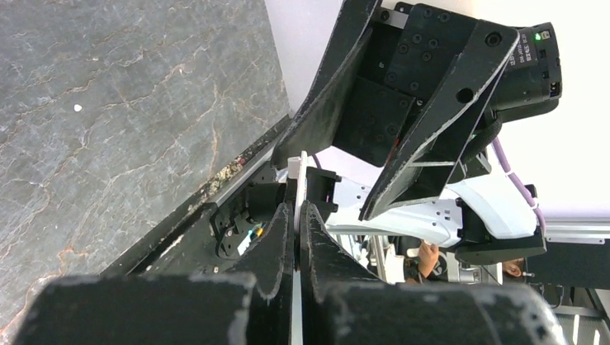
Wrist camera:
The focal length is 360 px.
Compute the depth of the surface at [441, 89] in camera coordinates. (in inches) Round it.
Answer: About 7 inches.
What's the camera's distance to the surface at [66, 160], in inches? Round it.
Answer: Around 12 inches.
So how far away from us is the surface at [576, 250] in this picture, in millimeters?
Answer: Depth: 845 millimeters.
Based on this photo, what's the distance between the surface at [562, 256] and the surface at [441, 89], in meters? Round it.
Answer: Around 0.91 meters.
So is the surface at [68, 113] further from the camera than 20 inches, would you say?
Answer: No.
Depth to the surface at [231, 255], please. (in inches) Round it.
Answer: Somewhere near 21 inches.
